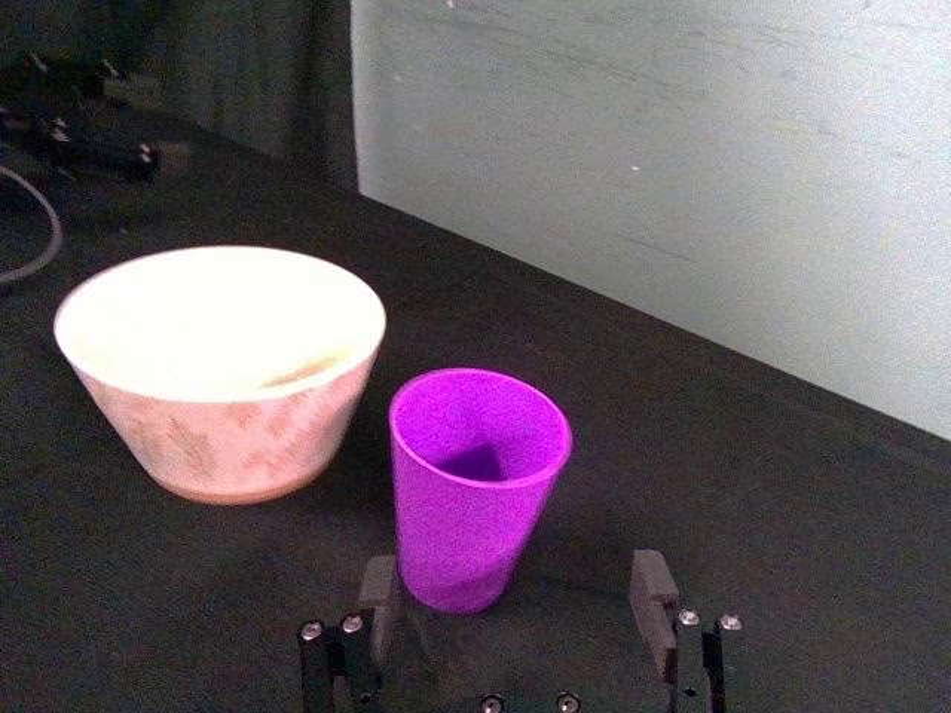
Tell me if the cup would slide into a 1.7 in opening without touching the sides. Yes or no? no
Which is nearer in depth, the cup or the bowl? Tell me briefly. The cup, I think.
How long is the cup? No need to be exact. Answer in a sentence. My estimate is 4 in.
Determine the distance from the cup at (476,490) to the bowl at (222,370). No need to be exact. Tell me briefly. Approximately 8 in.
